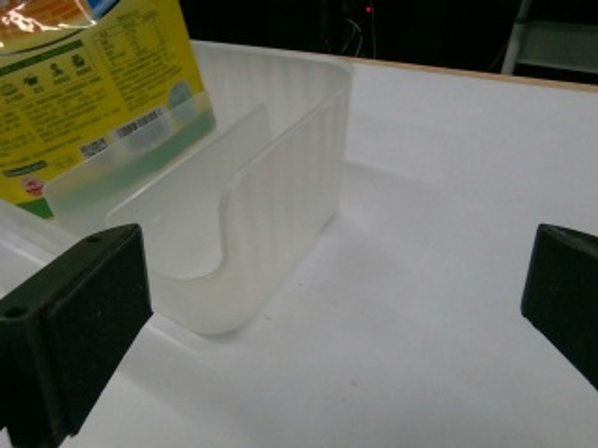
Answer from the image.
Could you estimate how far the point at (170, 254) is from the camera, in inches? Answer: About 8.8 inches
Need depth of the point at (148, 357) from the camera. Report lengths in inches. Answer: About 7.6 inches
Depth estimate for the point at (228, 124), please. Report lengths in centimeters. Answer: About 27.6 centimeters
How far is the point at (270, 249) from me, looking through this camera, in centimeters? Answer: About 19.2 centimeters
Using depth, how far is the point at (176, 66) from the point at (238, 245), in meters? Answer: About 0.142 meters
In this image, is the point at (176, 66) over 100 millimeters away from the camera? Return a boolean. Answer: True
